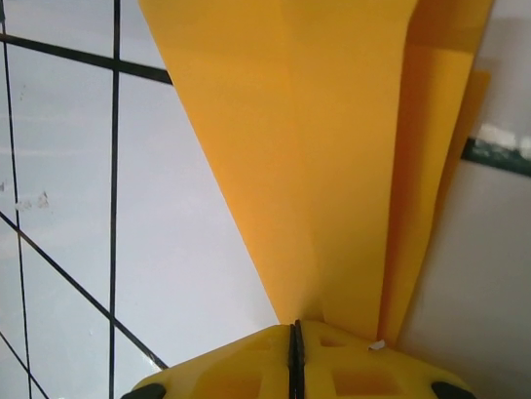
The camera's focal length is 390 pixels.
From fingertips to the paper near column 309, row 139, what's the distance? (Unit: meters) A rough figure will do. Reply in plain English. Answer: The Euclidean distance from the gripper fingertips to the paper near column 309, row 139 is 0.05 meters.
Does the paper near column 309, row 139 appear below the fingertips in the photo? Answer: No.
